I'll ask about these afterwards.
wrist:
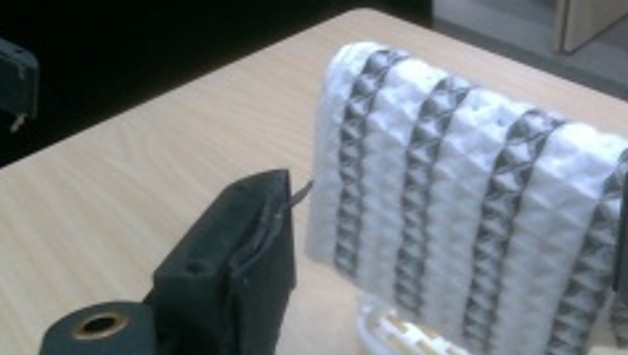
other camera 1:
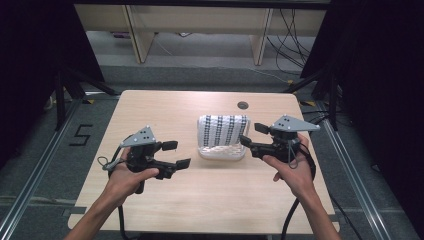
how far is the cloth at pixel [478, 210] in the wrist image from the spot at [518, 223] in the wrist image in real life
roughly 0.017 m

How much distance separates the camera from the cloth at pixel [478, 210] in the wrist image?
roughly 0.197 m

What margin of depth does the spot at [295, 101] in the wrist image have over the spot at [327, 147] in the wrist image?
roughly 0.333 m

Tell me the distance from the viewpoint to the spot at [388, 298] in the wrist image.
roughly 0.268 m

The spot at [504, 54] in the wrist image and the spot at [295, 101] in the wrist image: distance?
roughly 1.409 m

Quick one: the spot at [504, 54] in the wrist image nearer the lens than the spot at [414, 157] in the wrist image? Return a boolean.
false

